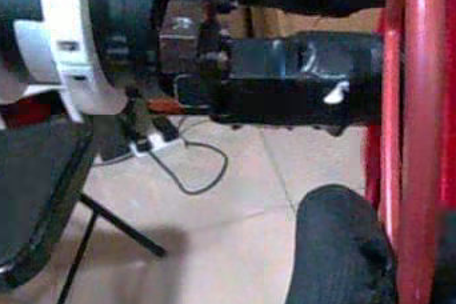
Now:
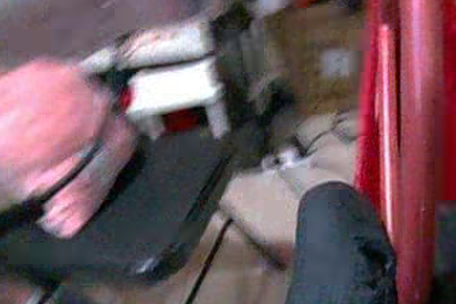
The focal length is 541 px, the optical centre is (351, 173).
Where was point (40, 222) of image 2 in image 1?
out of view
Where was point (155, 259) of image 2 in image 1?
[11, 261]
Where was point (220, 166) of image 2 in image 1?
[76, 155]
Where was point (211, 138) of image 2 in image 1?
[66, 125]
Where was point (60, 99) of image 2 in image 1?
out of view
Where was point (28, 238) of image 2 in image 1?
out of view
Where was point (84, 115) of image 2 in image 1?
out of view
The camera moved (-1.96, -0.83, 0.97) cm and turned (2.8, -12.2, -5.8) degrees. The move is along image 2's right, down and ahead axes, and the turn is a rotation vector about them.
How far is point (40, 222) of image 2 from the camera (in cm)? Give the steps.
Same point in image 1: out of view, so can't triangulate
Depth ≈ 85.6 cm
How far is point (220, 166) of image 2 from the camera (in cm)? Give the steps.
Same point in image 1: (76, 155)
Lens distortion: small
With the camera's turn undone = (76, 155) rotated by (-2.8, 12.2, 5.8) degrees = (210, 162)
Shift in x = 210 - 220 = -10 px
Pixels from centre = 210 - 351 = -141 px
Depth = (focal length · move right - pixels from centre · move ahead) / shift = (541 · (-1.96) - (-141) · 0.97) / (-10) = (-1060.36 - (-136.77)) / (-10) = -923.59 / (-10) = 92.4 cm
